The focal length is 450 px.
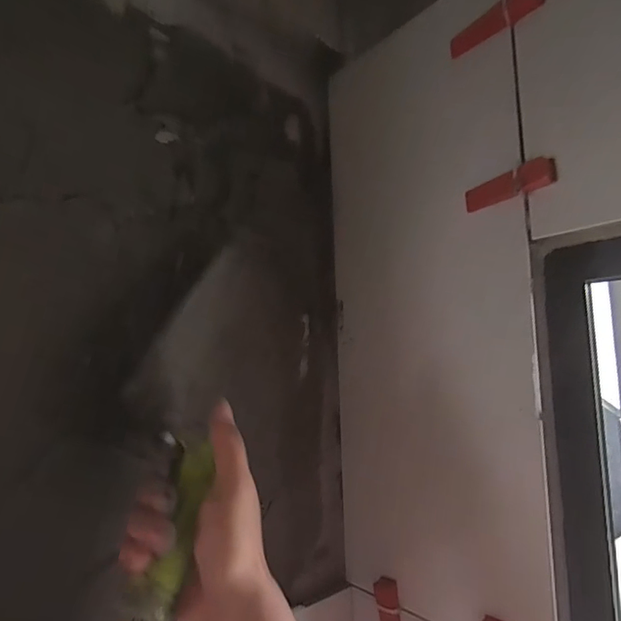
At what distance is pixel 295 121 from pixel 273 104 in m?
0.033

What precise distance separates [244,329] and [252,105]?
24.9 cm

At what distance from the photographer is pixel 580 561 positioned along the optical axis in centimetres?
41.9

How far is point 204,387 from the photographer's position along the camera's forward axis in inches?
16.00

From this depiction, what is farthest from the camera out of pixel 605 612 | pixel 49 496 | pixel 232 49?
pixel 232 49

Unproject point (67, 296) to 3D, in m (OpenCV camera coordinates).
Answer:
(-0.197, -0.011, 0.354)

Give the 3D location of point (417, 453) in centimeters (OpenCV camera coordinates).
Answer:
(10.7, 14.4, 45.7)

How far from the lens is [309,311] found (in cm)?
52.1

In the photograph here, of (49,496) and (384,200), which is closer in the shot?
(49,496)

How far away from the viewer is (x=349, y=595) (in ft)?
1.605

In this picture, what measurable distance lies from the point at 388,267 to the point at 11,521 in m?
0.404

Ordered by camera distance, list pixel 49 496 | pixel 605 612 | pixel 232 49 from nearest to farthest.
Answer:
pixel 49 496 < pixel 605 612 < pixel 232 49

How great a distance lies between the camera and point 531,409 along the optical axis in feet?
1.223

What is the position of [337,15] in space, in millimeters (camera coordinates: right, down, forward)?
(31, -362, 570)

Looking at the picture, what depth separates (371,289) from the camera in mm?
506

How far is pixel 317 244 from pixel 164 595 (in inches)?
14.76

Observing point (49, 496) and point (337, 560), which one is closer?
point (49, 496)

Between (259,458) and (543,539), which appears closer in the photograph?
(543,539)

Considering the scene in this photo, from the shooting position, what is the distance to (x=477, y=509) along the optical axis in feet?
1.326

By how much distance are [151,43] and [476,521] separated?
1.752 ft

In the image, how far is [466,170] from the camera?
1.387 ft

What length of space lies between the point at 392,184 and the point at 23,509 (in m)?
0.443

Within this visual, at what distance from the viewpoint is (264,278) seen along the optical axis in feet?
1.535
